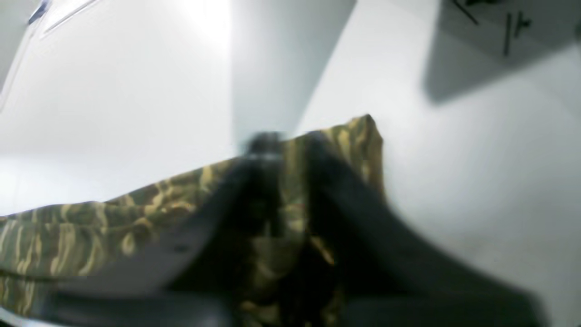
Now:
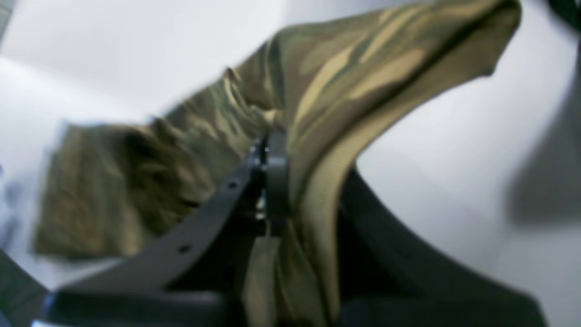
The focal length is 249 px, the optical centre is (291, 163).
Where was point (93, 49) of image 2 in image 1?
[73, 113]
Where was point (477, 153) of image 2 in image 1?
[389, 72]
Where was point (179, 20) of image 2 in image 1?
[144, 67]
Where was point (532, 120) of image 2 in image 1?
[415, 38]
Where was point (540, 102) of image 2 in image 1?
[415, 26]
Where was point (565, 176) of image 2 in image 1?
[453, 62]
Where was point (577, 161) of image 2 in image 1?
[456, 50]
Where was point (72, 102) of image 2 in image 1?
[58, 161]
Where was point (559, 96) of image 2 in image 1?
[426, 19]
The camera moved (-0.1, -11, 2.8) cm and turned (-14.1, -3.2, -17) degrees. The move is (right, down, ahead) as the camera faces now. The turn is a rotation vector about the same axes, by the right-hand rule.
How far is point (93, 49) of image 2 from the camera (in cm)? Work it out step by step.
Match in image 1: (73, 113)
Lens distortion: small
Corrected for the turn = (73, 113) rotated by (14.1, 3.2, 17) degrees = (108, -17)
Parallax in y = -17 - 49 = -66 px
Pixels from centre = -17 - 163 = -180 px
Depth = (focal length × move down - pixels from centre × move ahead) / parallax = (249 × (-11) - (-180) × 2.8) / (-66) = (-2739 - (-504)) / (-66) = -2235 / (-66) = 33.9 cm
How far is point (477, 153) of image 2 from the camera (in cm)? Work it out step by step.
Match in image 1: (389, 72)
Lens distortion: small
Corrected for the turn = (389, 72) rotated by (14.1, 3.2, 17) degrees = (454, 33)
Parallax in y = 33 - 153 = -120 px
Pixels from centre = 33 - 163 = -130 px
Depth = (focal length × move down - pixels from centre × move ahead) / parallax = (249 × (-11) - (-130) × 2.8) / (-120) = (-2739 - (-364)) / (-120) = -2375 / (-120) = 19.8 cm
